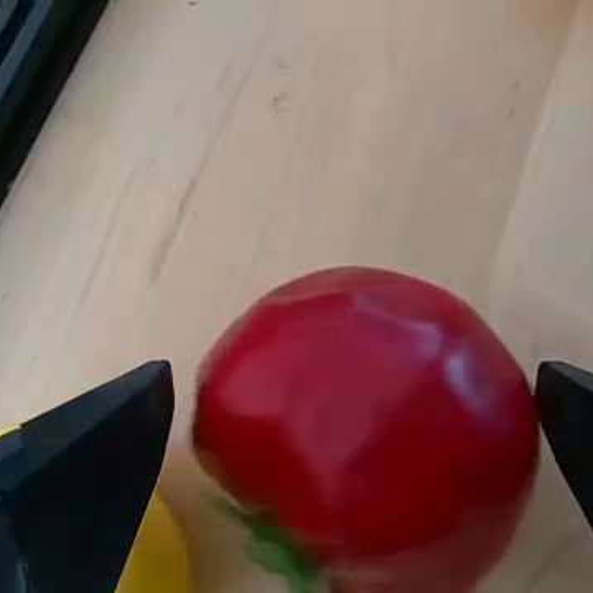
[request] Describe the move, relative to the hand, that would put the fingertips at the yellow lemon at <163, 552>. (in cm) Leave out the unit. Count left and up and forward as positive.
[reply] (+4.3, -3.8, -0.4)
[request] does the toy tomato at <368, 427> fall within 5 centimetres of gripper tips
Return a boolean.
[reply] true
